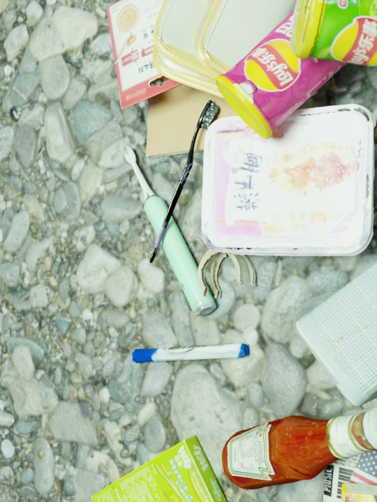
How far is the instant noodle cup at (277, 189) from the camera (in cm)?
62.3
